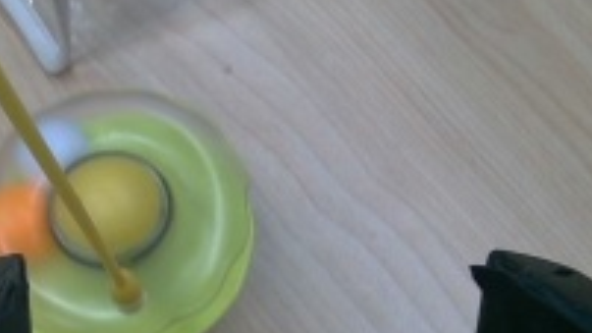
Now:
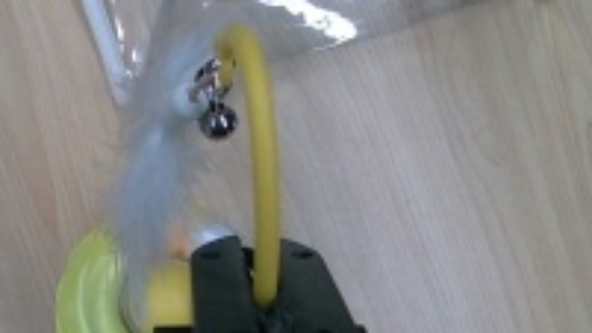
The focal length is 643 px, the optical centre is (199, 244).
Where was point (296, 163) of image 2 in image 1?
[277, 86]
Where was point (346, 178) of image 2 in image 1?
[341, 87]
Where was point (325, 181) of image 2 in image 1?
[318, 96]
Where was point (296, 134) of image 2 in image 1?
[267, 56]
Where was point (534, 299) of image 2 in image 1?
out of view
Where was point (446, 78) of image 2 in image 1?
out of view
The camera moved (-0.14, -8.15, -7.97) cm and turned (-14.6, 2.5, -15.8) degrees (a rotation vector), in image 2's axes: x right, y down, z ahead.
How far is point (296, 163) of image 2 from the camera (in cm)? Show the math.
Same point in image 1: (277, 86)
Lens distortion: small
Corrected for the turn = (277, 86) rotated by (14.6, -2.5, 15.8) degrees = (323, -73)
Disparity in y = -73 - 163 = -236 px
Pixels from centre = -73 - 244 = -317 px
Depth = (focal length * move down - pixels from centre * move ahead) / disparity = (643 * (-8.15) - (-317) * (-7.97)) / (-236) = (-5240.45 - 2526.49) / (-236) = -7766.94 / (-236) = 32.9 cm
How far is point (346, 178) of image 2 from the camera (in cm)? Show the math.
Same point in image 1: (341, 87)
Lens distortion: small
Corrected for the turn = (341, 87) rotated by (14.6, -2.5, 15.8) degrees = (388, -51)
Disparity in y = -51 - 178 = -229 px
Pixels from centre = -51 - 244 = -295 px
Depth = (focal length * move down - pixels from centre * move ahead) / disparity = (643 * (-8.15) - (-295) * (-7.97)) / (-229) = (-5240.45 - 2351.15) / (-229) = -7591.6 / (-229) = 33.2 cm
